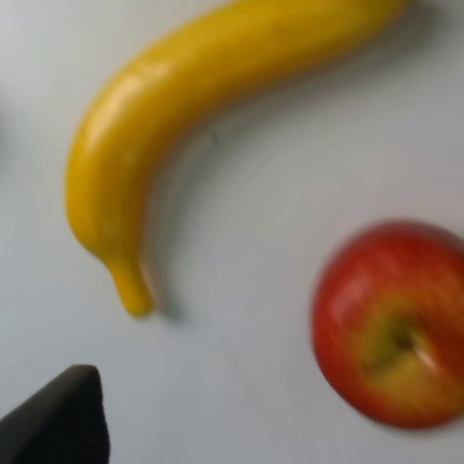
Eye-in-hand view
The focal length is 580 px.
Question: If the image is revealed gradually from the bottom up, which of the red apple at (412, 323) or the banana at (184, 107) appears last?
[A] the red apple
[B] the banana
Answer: [B] the banana

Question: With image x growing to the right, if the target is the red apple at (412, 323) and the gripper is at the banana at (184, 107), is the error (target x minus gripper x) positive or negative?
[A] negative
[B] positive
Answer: [B] positive

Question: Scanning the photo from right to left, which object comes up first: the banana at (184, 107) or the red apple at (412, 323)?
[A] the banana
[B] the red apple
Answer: [B] the red apple

